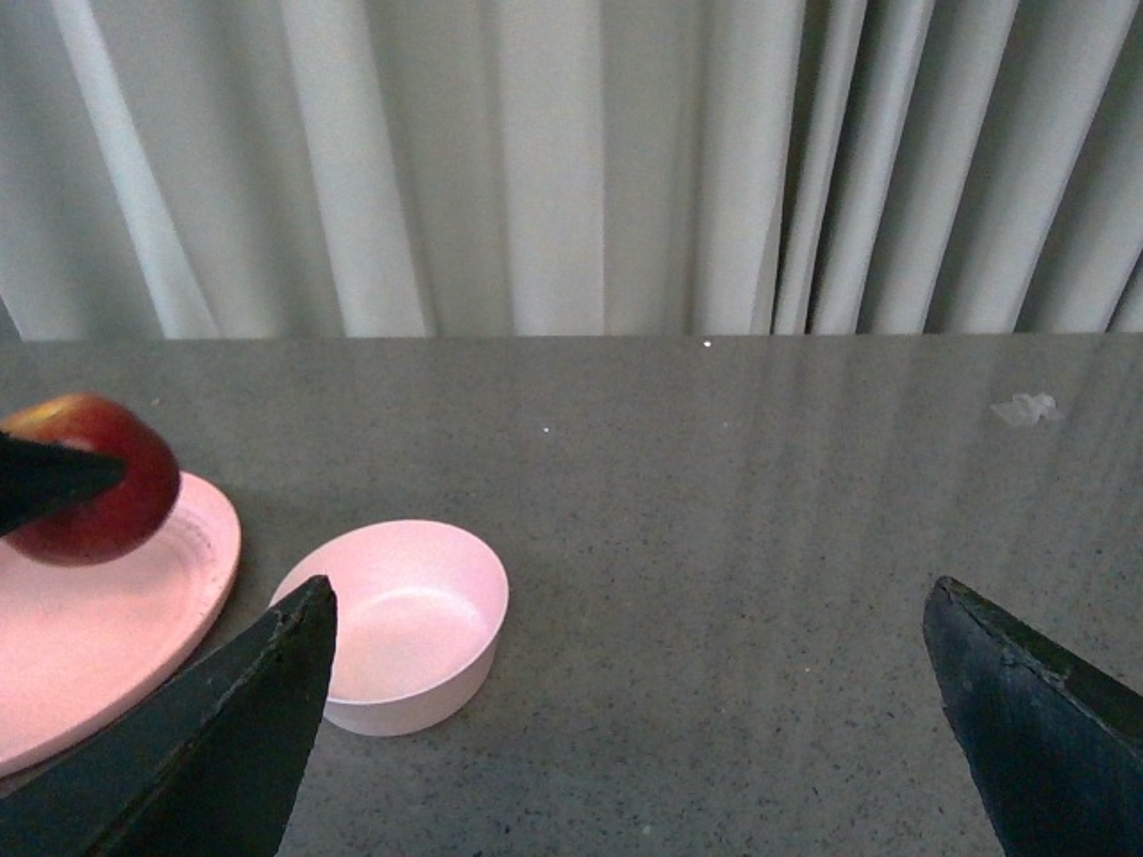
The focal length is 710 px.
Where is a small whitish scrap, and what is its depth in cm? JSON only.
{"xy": [1026, 409], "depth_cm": 59.5}
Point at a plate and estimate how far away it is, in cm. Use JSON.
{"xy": [97, 634], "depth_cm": 39.7}
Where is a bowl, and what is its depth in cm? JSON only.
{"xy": [418, 584], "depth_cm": 41.9}
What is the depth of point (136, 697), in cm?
34.7
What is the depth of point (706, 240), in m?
0.67
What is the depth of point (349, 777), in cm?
32.9
